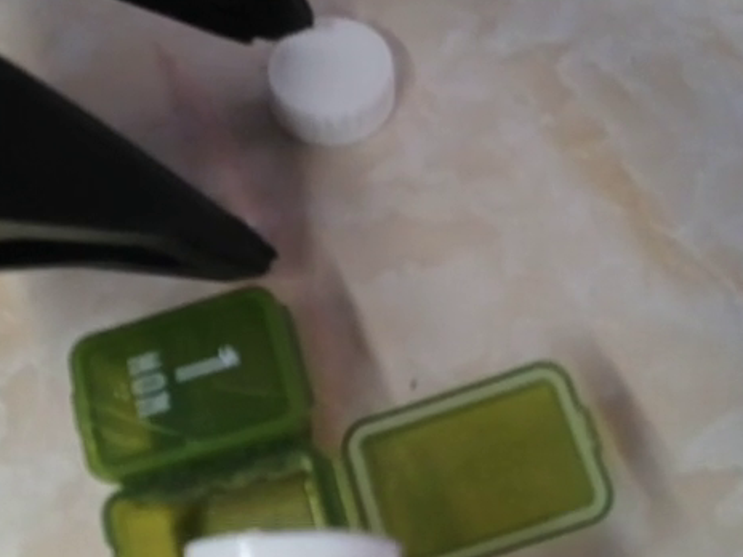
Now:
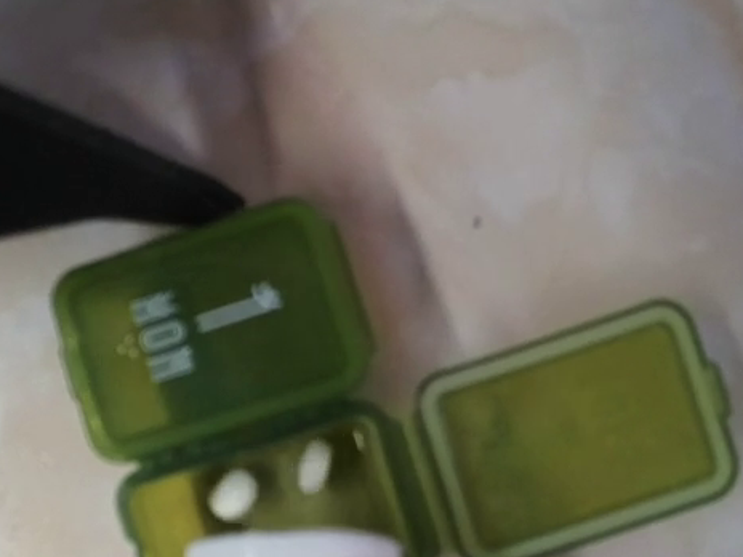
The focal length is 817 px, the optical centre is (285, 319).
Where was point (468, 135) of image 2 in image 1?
[404, 314]
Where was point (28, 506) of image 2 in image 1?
out of view
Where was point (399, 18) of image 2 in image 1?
[347, 223]
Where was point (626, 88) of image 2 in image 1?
[540, 266]
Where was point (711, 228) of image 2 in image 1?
[620, 376]
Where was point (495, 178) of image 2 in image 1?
[427, 348]
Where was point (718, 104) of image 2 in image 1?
[622, 272]
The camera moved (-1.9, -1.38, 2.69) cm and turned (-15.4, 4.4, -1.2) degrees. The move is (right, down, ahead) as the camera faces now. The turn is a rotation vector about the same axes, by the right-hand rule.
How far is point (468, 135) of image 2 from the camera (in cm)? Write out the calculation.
Same point in image 1: (404, 314)
Lens distortion: small
With the camera's turn undone = (404, 314) rotated by (15.4, -4.4, 1.2) degrees = (346, 91)
Shift in x = 346 - 468 = -122 px
Pixels from centre = 346 - 285 = 61 px
Depth = (focal length · move right - pixels from centre · move ahead) / shift = (817 · (-1.9) - 61 · 2.69) / (-122) = (-1552.3 - 164.09) / (-122) = -1716.39 / (-122) = 14.1 cm
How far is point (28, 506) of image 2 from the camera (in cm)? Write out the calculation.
Same point in image 1: out of view, so can't triangulate
Estimated depth ≈ 13.2 cm
